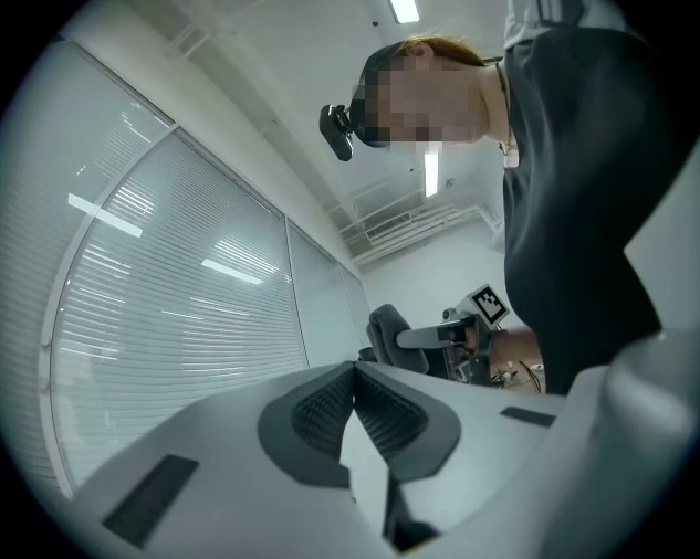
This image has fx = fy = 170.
range to the spot at pixel (427, 238) (m) = 3.0
range to the spot at pixel (348, 183) (m) = 2.2
range to the spot at pixel (390, 159) (m) = 2.0
range to the spot at pixel (369, 292) (m) = 3.0
range to the spot at pixel (449, 200) (m) = 2.7
range to the spot at pixel (359, 276) (m) = 3.0
the spot at pixel (467, 304) z distance from camera (m) = 0.2
